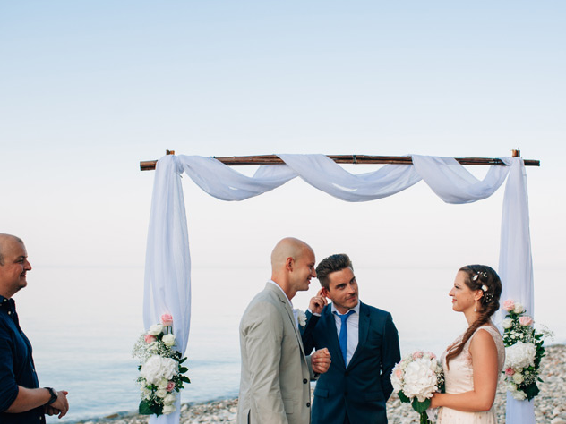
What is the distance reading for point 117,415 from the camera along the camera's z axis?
40.4 feet

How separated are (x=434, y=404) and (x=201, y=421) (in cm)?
767

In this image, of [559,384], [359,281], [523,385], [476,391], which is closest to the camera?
[476,391]

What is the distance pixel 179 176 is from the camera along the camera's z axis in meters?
5.54

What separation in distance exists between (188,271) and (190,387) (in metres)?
11.4

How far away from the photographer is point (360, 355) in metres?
4.69

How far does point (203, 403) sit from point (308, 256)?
9.97 metres

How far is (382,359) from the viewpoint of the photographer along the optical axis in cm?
481

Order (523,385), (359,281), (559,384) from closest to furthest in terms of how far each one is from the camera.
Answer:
(523,385), (559,384), (359,281)

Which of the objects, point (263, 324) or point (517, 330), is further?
point (517, 330)

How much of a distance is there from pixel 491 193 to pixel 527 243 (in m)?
0.63

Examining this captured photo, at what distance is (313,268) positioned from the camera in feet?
13.4

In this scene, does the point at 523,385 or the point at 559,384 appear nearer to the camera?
the point at 523,385

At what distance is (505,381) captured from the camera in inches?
212

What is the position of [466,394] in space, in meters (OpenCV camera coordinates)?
(1.18, 1.17, 3.63)

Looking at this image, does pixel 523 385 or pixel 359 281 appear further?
pixel 359 281

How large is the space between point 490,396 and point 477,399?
0.27 ft

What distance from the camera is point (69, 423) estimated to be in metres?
12.1

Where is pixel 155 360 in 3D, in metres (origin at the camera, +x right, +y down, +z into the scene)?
(-1.07, 1.26, 4.94)

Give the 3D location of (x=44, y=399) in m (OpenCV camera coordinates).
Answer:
(-1.47, 1.16, 3.68)

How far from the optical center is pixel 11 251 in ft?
12.3

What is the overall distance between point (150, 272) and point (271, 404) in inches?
89.0

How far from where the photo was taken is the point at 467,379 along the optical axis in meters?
3.73
